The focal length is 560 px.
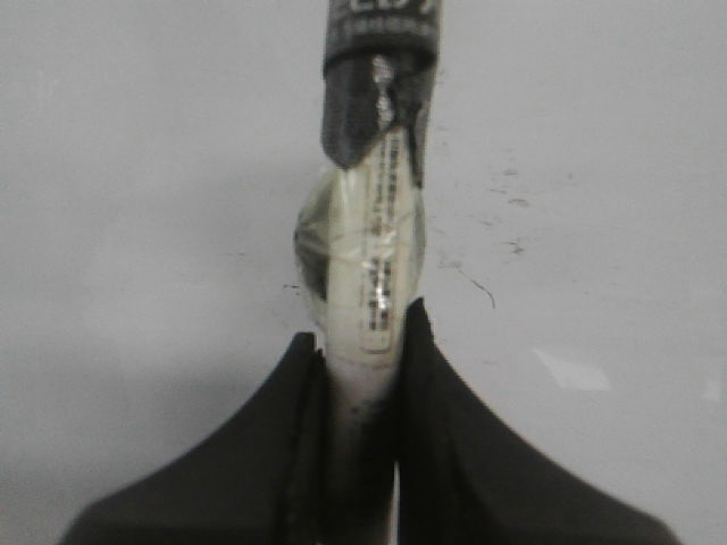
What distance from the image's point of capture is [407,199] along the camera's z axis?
0.322ft

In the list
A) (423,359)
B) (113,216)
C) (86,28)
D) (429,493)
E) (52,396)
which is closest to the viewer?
(429,493)

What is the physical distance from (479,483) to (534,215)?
0.14 m

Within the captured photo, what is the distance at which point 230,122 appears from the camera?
199 millimetres

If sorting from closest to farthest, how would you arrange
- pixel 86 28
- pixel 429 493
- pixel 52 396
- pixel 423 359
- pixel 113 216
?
1. pixel 429 493
2. pixel 423 359
3. pixel 86 28
4. pixel 113 216
5. pixel 52 396

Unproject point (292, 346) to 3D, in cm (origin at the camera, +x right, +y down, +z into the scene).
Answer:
(-1.4, 2.0, 11.2)

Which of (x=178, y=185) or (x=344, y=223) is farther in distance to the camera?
(x=178, y=185)

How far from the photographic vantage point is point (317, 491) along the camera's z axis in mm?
98

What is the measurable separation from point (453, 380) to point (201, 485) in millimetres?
48

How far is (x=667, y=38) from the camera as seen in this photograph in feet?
0.56

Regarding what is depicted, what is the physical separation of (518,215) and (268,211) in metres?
0.09

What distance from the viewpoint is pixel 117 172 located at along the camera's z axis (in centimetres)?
21.0

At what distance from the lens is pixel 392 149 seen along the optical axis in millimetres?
96

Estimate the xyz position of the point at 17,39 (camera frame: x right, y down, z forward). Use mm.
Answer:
(-122, -73, 197)

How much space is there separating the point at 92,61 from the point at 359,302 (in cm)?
15.5

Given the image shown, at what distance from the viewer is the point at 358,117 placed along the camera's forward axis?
9.5 cm

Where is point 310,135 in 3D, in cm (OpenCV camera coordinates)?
(-1.9, -3.9, 19.6)

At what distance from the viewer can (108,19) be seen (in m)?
0.19

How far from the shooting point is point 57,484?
0.27 meters

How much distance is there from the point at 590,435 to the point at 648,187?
4.00 inches

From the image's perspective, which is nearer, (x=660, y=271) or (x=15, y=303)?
(x=660, y=271)

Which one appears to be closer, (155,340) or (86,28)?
(86,28)

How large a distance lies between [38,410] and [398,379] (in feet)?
0.71
